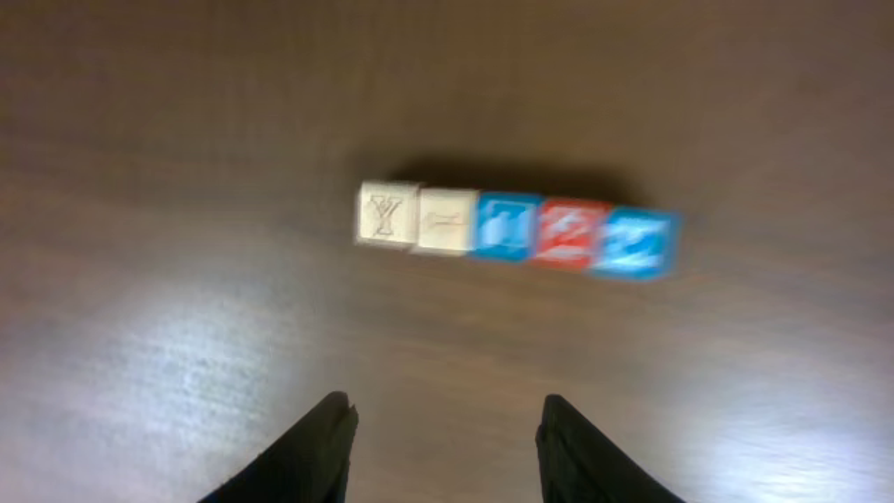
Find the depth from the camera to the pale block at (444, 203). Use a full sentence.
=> Looking through the camera, the pale block at (444, 203) is about 22.8 cm away.
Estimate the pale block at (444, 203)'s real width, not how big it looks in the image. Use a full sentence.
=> The estimated width of the pale block at (444, 203) is 2.7 cm.
